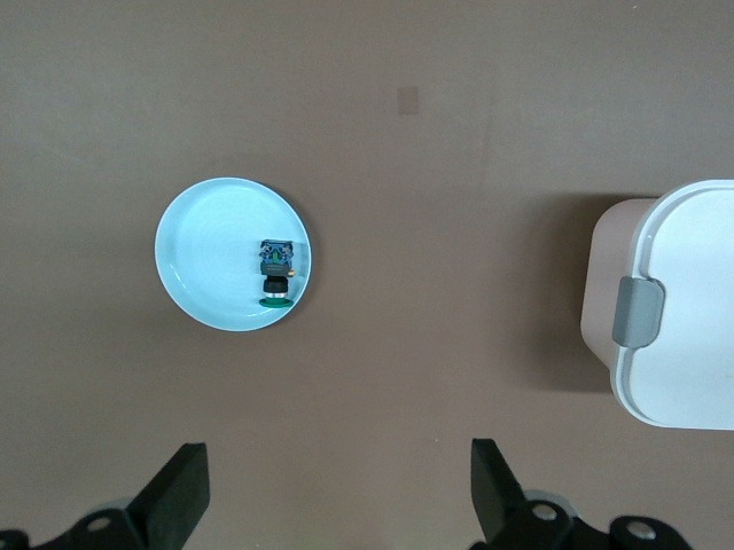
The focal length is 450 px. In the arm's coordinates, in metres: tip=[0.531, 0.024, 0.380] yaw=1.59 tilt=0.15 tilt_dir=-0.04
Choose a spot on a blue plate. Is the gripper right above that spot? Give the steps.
Blue plate: pixel (212, 228)
Going straight down, the gripper lands at: (364, 254)
Offset right in the image ≈ -0.180 m
Offset up in the image ≈ 0.036 m
Image right, in the arm's axes = (cos(yaw), sin(yaw)) = (cos(1.59), sin(1.59)) = (-0.019, 1.000)
Image up, in the arm's axes = (-sin(yaw), cos(yaw)) = (-1.000, -0.019)
Move = offset right × image right + offset up × image up = -0.180 × (-0.019, 1.000) + 0.036 × (-1.000, -0.019) = (-0.033, -0.181) m
New position = tip + move = (0.531, 0.024) + (-0.033, -0.181) = (0.498, -0.157) m
Length of the move = √((-0.033)² + (-0.181)²) = 0.184 m
Lined up (within 0.02 m)? 0.184 ≥ 0.02, so no
